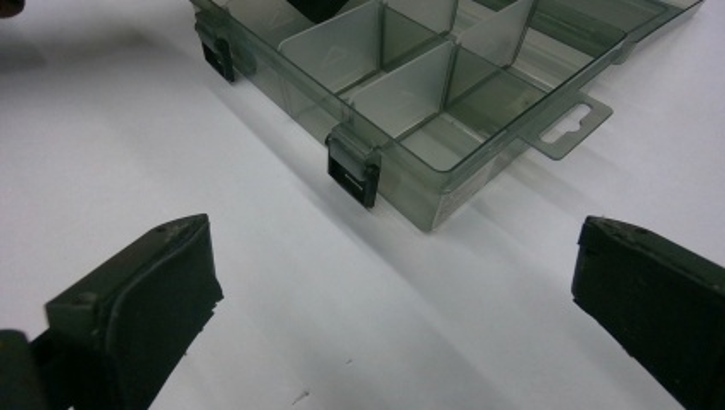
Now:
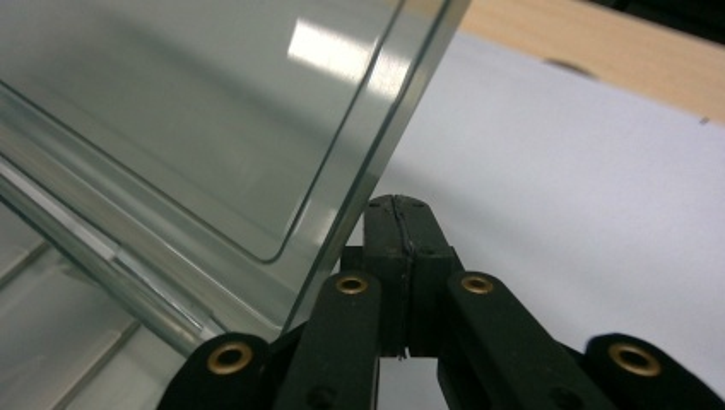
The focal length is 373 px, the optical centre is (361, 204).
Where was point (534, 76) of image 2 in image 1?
out of view
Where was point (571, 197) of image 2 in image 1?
out of view
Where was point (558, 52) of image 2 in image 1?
out of view
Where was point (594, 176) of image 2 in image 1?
out of view
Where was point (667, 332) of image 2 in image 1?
out of view
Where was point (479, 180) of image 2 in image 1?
[695, 48]
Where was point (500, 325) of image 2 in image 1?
on the gripper
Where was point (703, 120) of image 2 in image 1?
out of view
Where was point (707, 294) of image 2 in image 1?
out of view
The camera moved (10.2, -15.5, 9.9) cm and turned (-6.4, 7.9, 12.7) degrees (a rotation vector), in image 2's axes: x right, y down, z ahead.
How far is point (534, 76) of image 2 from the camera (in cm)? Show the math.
Same point in image 1: out of view, so can't triangulate
Depth ≈ 16.9 cm
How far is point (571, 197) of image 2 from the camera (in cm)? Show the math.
Same point in image 1: out of view, so can't triangulate
Depth ≈ 14.0 cm
